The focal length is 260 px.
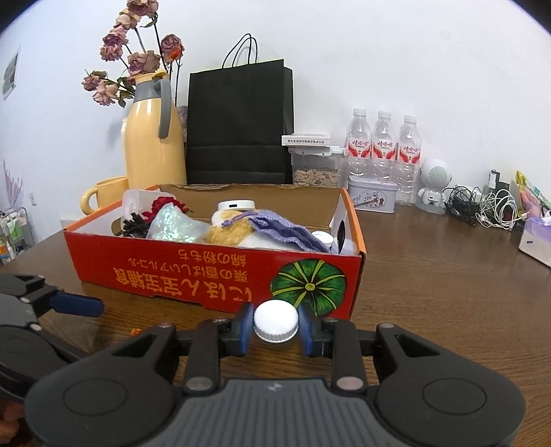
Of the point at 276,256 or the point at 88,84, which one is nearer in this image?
the point at 276,256

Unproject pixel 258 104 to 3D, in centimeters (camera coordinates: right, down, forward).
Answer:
(-3.9, -31.8, 50.3)

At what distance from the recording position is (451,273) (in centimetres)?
28.6

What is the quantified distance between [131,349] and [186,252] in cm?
13.5

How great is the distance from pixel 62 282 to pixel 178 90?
2.081 feet

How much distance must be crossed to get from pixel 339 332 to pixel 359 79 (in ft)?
2.13

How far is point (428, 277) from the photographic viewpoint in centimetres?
28.0

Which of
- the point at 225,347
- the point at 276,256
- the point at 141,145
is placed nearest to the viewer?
the point at 225,347

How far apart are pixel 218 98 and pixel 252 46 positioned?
0.659ft

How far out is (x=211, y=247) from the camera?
19.3 centimetres

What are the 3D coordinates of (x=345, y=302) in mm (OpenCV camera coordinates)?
(56, 44, 197)

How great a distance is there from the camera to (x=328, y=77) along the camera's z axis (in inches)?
20.94

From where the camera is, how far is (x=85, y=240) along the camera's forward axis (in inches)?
8.71

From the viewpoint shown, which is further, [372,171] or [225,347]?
[372,171]

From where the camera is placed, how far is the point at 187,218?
0.731ft

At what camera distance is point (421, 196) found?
566 mm

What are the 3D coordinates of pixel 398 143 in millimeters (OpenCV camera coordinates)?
(293, -251, 529)

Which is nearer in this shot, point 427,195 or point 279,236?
point 279,236

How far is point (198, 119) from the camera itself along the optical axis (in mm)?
552

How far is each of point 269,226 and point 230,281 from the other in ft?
0.19

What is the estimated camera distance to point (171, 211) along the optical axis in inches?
8.57

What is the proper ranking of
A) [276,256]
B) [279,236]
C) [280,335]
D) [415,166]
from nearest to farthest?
1. [280,335]
2. [276,256]
3. [279,236]
4. [415,166]

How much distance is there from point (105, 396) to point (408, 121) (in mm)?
677
